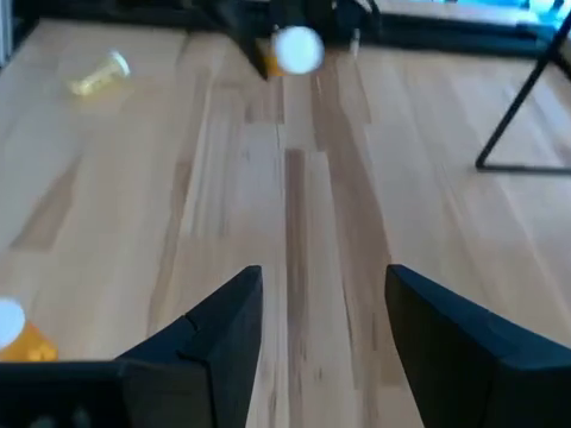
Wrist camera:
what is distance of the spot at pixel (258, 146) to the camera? 392 mm
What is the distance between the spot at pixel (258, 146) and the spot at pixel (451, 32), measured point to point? 376 mm
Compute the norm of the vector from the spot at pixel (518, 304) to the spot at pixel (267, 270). 204 mm
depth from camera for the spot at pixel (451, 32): 560 mm
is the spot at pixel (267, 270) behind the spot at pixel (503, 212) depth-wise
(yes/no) no
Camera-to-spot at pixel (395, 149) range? 409 mm
